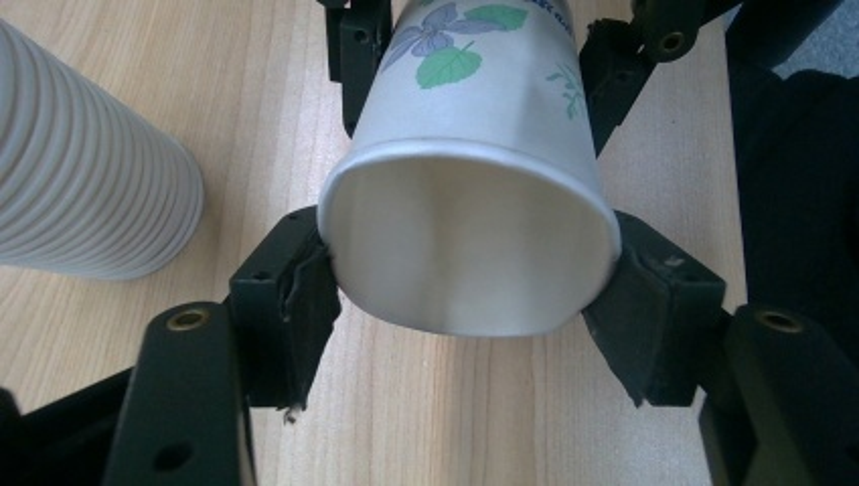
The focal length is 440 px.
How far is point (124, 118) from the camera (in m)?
0.160
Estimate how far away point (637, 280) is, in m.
0.079
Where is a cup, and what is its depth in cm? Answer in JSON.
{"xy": [469, 231], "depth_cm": 8.2}
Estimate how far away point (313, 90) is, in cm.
21.3
